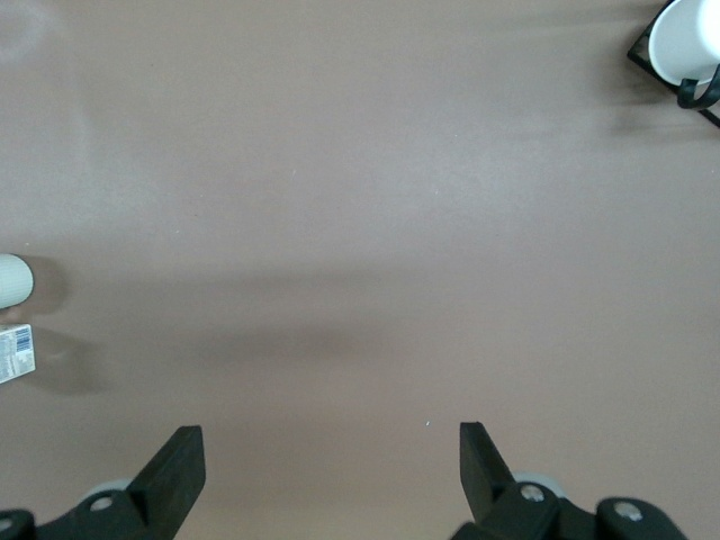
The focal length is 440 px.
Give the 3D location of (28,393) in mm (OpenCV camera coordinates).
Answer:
(-509, 185, 656)

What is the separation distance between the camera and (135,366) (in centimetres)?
63.8

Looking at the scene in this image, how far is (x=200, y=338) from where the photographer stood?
0.624m

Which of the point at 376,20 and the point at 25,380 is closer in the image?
the point at 376,20

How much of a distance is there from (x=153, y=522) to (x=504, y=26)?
2.014ft

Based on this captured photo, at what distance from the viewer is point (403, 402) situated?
24.18 inches

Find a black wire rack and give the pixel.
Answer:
(639, 55)

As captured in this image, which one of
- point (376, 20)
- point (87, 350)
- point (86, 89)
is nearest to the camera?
point (376, 20)

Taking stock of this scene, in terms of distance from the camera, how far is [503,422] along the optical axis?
0.607 m

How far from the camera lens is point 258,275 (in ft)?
1.988

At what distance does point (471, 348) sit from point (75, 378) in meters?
0.585

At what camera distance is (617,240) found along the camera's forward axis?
0.565 metres

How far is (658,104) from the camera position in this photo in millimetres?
539

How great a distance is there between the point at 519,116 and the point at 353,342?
370 mm

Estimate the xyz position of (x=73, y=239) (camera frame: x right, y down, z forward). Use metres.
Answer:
(-0.415, -0.047, 0.619)

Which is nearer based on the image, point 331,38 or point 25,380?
point 331,38

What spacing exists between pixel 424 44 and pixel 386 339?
389mm

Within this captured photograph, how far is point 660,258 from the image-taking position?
563mm
